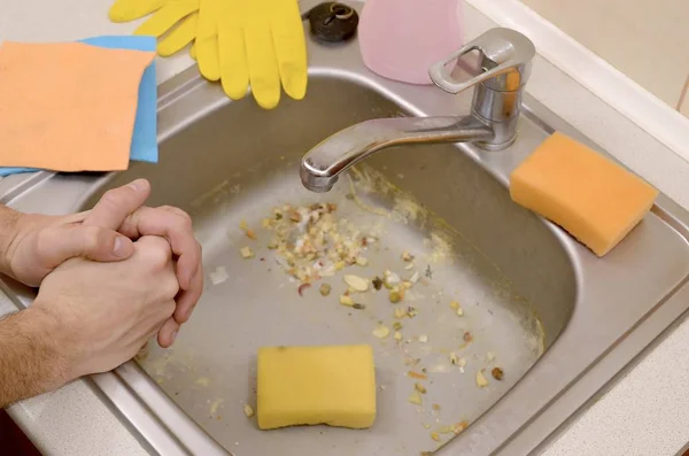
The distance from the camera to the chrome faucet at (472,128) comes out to 88.6 centimetres.
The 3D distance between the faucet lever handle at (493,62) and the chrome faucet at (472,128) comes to 6.2 centimetres.
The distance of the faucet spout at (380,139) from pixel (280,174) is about 23.5 centimetres.
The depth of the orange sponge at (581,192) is 86.4 centimetres.
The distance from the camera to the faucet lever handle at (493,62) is 84.1 centimetres.
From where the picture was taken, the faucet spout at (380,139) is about 81.5 centimetres away.
